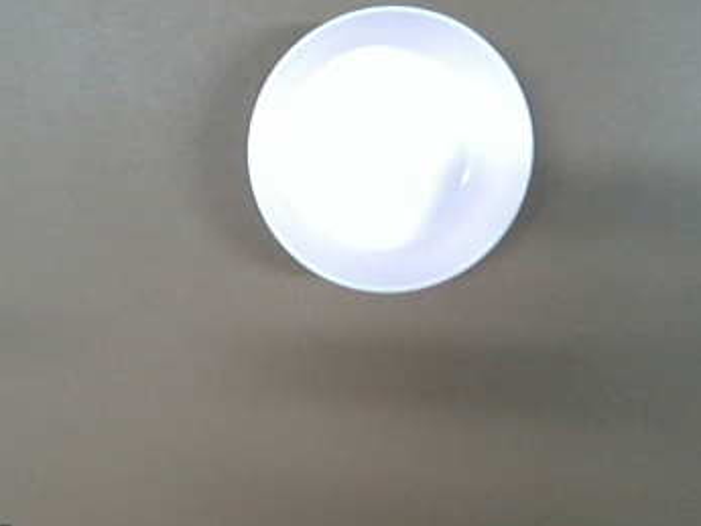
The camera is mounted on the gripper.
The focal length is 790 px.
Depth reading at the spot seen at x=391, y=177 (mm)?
around 374 mm
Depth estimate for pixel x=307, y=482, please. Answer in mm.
around 407 mm
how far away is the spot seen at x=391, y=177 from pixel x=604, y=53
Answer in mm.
around 115 mm
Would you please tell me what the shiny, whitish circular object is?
It is a bowl, seen from above.
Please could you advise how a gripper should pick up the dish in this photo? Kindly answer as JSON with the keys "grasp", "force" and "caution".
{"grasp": "pinch the rim with one finger inside and one outside", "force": "gentle", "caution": "keep it level while lifting"}
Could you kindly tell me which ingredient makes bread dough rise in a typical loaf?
Yeast
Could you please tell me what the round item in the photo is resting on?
It is resting on a plain, brownish-grey surface.
